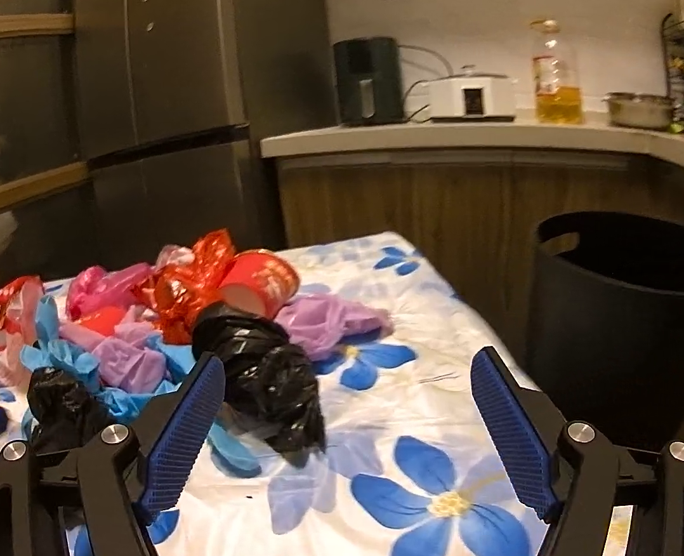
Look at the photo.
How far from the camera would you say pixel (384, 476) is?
roughly 7.7 inches
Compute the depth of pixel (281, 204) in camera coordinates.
roughly 40.9 inches
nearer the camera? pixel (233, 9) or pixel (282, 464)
pixel (282, 464)
